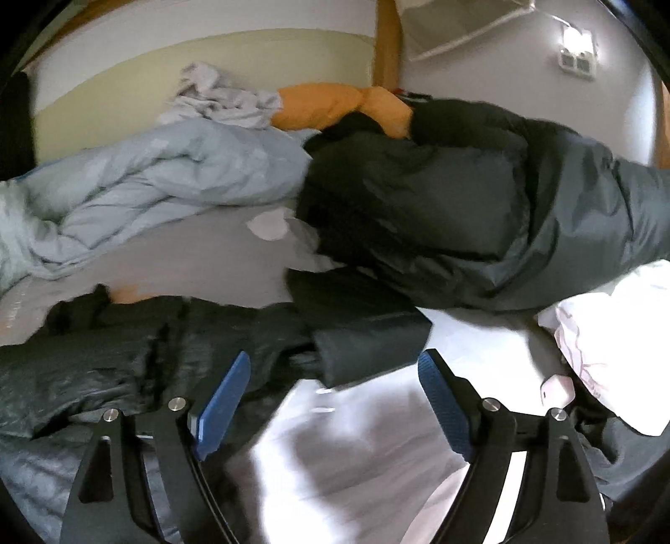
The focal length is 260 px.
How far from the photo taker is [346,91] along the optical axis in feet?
2.134

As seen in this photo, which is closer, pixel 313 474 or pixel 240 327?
pixel 313 474

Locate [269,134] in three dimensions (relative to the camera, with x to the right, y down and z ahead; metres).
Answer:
(-0.170, -0.390, 0.584)

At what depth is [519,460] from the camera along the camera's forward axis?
15.4cm

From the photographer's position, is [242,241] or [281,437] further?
[242,241]

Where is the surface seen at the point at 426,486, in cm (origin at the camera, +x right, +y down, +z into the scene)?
(7.6, 16.8, 15.2)

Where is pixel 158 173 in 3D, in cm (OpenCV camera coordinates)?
(-39.8, -24.9, 44.5)

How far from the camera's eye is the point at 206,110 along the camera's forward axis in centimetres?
54.2

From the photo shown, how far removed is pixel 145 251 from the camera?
1.406 ft

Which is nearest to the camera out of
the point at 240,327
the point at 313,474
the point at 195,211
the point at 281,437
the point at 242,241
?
the point at 313,474

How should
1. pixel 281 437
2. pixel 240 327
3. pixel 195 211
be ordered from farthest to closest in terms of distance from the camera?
pixel 195 211
pixel 240 327
pixel 281 437

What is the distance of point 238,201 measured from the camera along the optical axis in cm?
53.9

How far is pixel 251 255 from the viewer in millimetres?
420

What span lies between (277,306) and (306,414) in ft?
0.373

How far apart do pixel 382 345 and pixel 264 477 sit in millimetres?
159

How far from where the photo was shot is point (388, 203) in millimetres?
223

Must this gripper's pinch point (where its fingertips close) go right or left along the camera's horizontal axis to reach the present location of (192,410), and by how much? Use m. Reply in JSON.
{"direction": "left", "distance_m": 0.046}

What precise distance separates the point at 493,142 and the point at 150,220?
0.697 meters

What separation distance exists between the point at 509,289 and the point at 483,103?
37.0 centimetres

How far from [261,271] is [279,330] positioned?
7.26 inches

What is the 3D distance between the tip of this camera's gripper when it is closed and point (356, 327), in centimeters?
9.9

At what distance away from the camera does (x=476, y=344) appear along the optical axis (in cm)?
26.5

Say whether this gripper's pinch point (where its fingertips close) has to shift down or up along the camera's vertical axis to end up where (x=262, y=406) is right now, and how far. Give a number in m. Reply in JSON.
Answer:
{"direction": "down", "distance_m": 0.069}

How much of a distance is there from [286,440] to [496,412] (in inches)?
7.36

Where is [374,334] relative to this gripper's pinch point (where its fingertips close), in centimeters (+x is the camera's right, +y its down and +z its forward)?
(3.5, 1.0, 9.5)

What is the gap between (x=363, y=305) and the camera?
259mm

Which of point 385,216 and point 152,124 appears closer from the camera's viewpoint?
point 385,216
